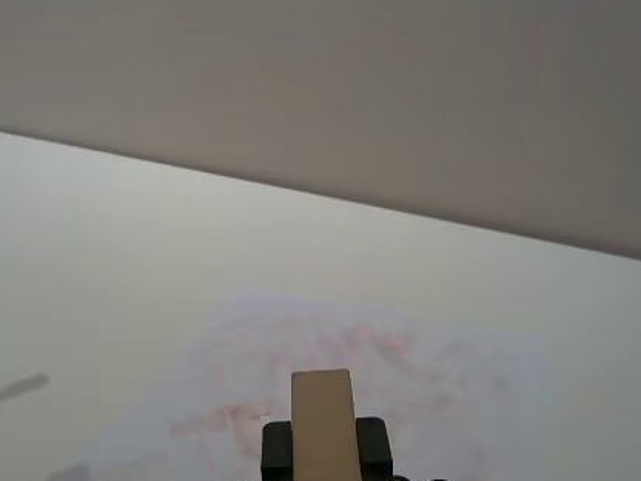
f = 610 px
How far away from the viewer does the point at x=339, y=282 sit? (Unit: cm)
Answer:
42.6 cm
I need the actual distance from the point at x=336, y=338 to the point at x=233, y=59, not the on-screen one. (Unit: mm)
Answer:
285 mm
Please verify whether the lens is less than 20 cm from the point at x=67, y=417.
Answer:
No
